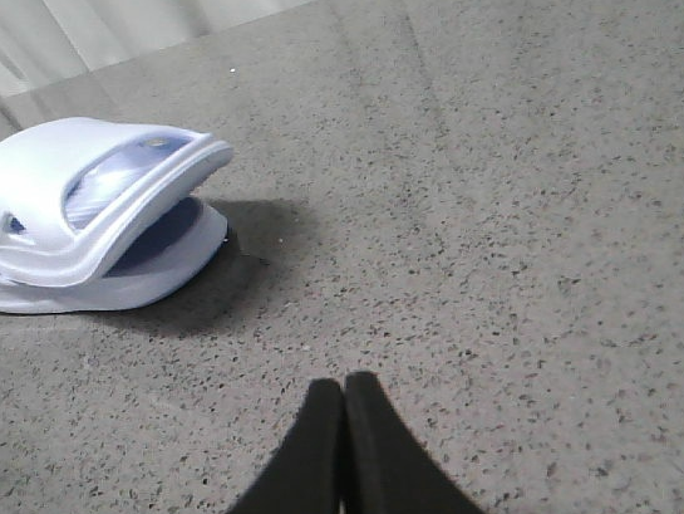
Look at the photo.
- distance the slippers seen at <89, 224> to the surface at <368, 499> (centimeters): 21.3
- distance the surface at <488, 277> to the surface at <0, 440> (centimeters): 24.0
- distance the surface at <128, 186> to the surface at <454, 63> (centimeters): 23.1
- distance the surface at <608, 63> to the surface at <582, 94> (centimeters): 2.8
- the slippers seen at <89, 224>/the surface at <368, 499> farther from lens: slippers seen at <89, 224>
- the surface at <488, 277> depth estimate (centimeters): 24.3
